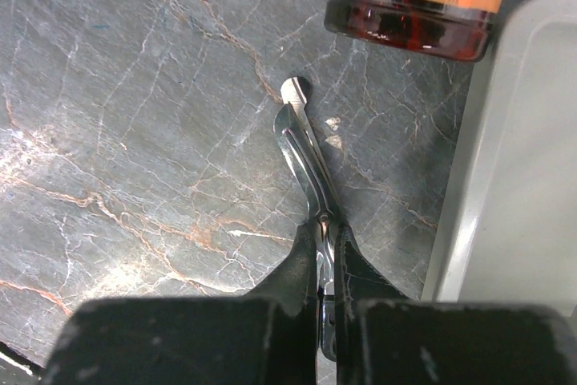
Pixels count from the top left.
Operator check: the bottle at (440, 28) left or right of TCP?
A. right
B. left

A

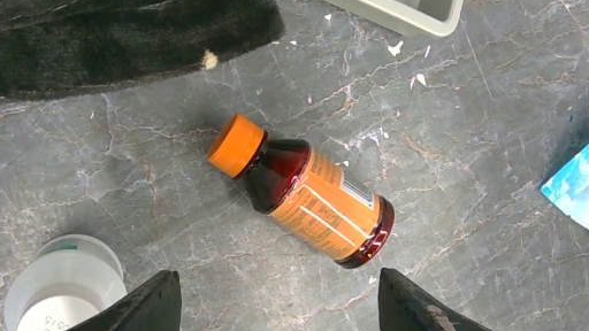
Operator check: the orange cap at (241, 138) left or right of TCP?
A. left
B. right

A

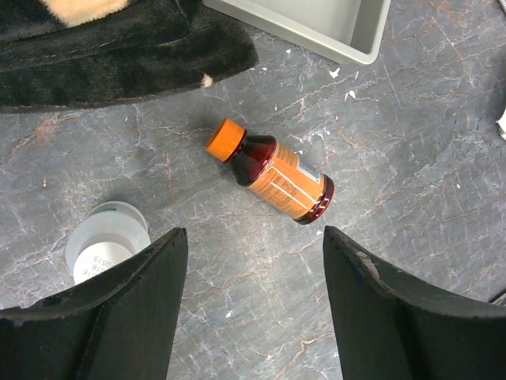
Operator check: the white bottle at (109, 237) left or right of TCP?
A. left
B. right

A

